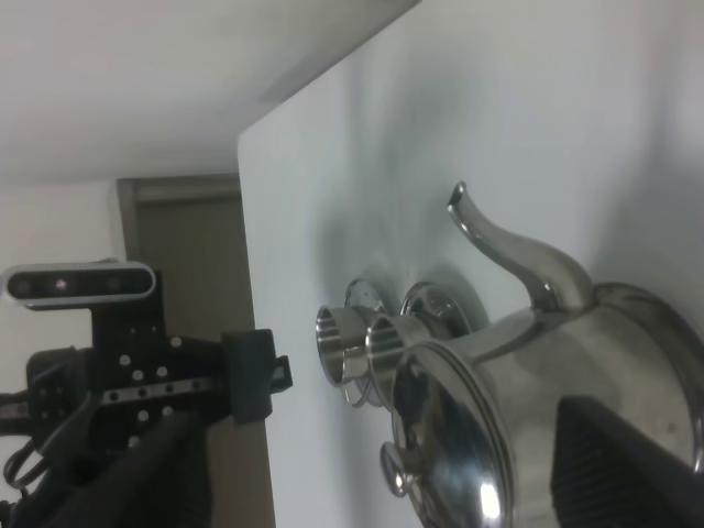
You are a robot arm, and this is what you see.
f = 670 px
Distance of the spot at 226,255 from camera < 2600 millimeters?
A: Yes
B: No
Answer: A: Yes
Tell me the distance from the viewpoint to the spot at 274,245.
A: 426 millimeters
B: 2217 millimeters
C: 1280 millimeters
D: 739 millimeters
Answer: D: 739 millimeters
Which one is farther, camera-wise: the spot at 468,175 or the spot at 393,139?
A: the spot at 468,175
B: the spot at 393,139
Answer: B: the spot at 393,139
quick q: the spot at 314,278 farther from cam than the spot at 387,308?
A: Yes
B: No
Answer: A: Yes
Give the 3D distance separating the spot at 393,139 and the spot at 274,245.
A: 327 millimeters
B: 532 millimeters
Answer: A: 327 millimeters
